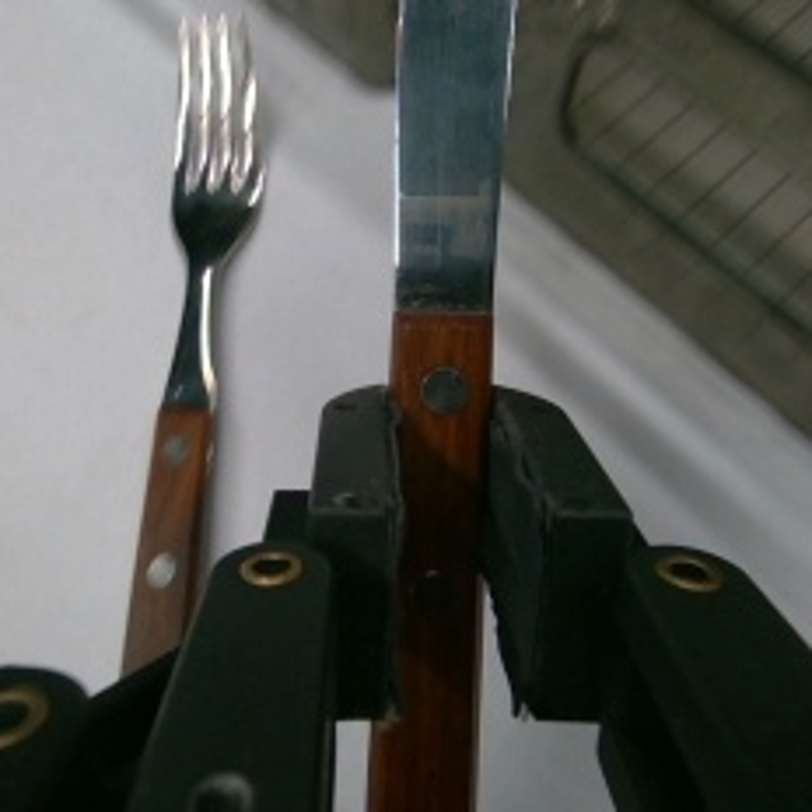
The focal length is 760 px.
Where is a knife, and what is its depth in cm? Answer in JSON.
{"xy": [456, 40], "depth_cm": 7.7}
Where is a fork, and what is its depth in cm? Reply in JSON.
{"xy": [218, 159], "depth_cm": 20.5}
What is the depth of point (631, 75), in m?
0.13
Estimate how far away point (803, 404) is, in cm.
15.8
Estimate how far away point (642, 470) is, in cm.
16.7
